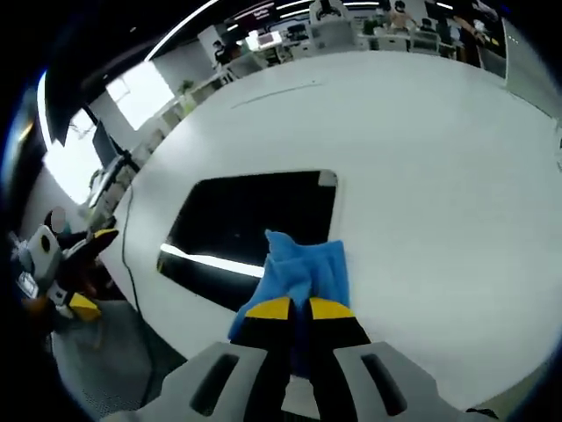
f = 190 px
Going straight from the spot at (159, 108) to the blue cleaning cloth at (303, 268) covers 5402mm.
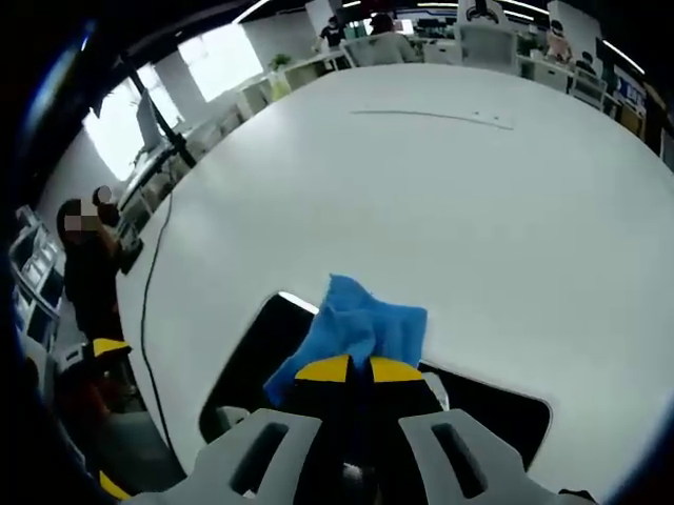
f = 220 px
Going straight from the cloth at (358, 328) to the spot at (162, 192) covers 4072mm.
